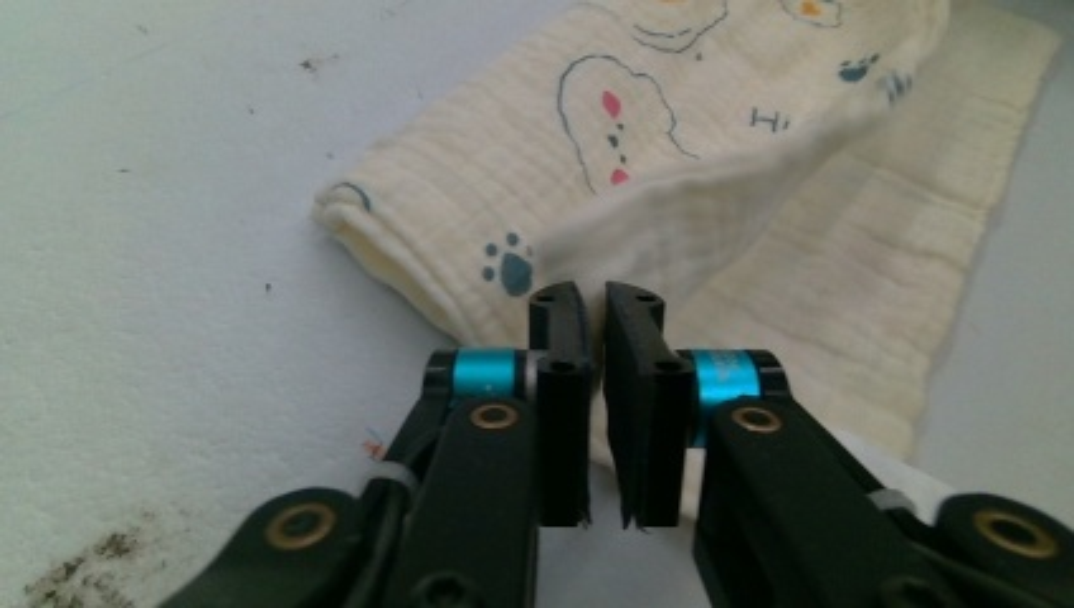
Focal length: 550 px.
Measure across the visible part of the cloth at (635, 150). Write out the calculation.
True span ≈ 17.9 cm
Edges: (441, 101), (978, 239)
Apparent span = √((978 − 441)² + (239 − 101)²) = 554 px
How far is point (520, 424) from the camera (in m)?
0.068
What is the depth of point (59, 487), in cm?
11.1
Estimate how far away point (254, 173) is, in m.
0.159
